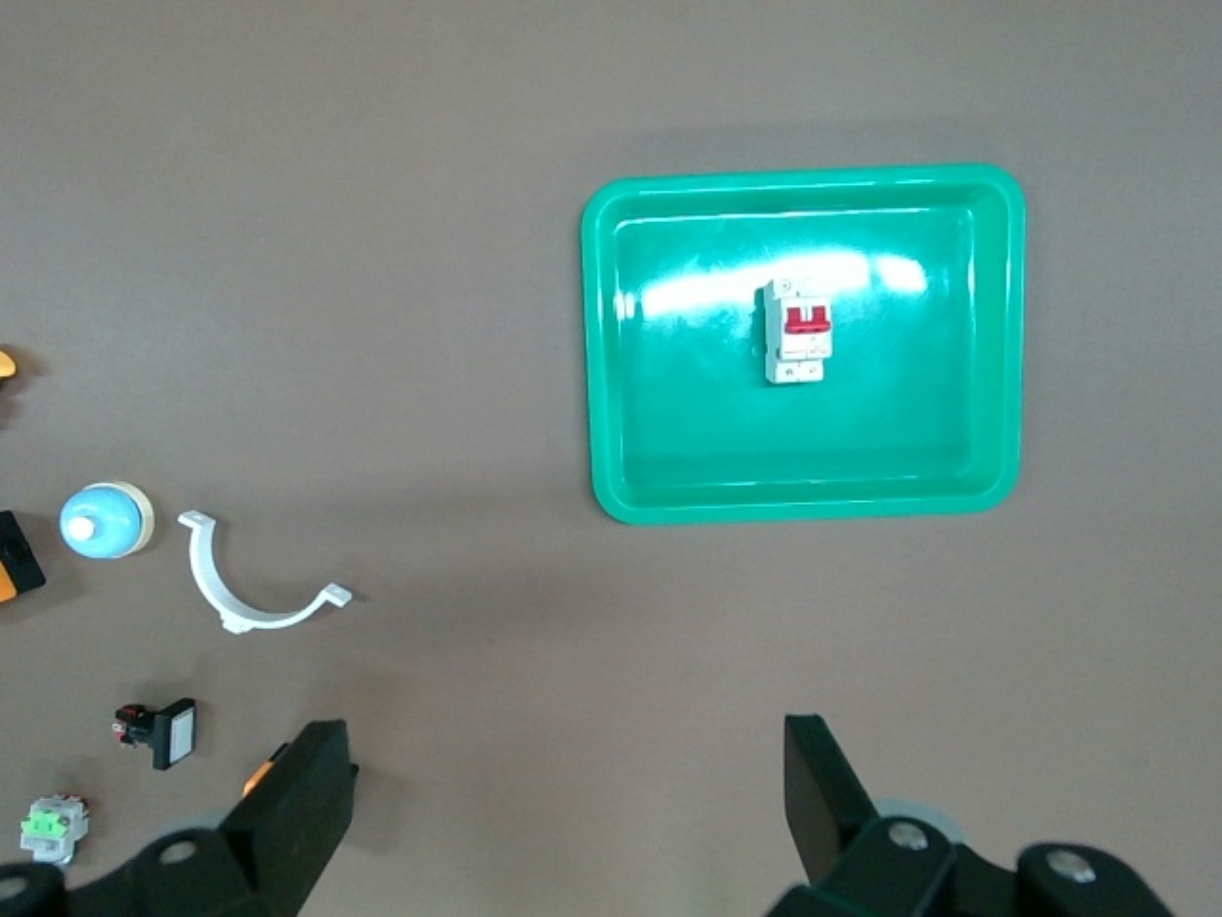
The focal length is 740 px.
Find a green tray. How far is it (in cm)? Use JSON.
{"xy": [905, 430], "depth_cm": 59.4}
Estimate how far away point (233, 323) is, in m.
0.598
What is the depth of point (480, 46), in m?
0.564
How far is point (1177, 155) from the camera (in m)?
0.560
